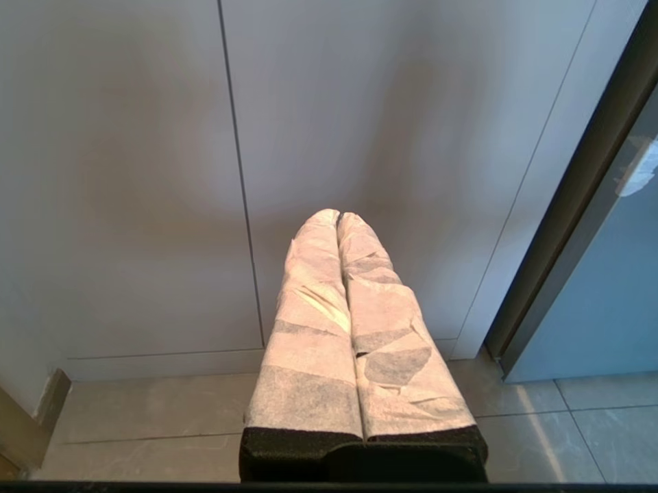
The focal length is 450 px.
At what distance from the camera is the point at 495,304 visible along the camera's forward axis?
104.1 centimetres

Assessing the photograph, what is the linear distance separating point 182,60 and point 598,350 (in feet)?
3.466

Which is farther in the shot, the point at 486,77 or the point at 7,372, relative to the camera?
the point at 7,372

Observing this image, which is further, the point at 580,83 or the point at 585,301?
the point at 585,301

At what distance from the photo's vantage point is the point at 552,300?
911 millimetres

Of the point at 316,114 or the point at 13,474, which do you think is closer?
the point at 316,114

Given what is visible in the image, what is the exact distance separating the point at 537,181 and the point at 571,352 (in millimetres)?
483

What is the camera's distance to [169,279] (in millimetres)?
857

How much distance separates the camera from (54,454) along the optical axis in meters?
0.968

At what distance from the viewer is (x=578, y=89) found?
2.242 ft

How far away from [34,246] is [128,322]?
263mm

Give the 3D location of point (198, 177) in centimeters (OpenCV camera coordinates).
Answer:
(-20.9, -11.1, 69.9)

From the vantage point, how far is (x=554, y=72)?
657 millimetres

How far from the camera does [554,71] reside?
655 millimetres

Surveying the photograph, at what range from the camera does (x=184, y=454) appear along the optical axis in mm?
992

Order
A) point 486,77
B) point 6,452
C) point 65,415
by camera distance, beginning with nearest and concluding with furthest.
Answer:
point 486,77 < point 6,452 < point 65,415

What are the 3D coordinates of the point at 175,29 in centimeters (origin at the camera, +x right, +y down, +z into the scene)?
(-19.1, -26.7, 54.2)

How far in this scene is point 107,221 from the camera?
2.408 feet

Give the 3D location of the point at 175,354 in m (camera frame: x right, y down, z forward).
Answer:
(-0.369, 0.255, 1.042)

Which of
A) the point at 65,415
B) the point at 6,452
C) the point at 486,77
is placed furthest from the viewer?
the point at 65,415

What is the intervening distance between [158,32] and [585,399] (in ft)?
3.936

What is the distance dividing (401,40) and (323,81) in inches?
4.44

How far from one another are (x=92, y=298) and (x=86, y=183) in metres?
0.290
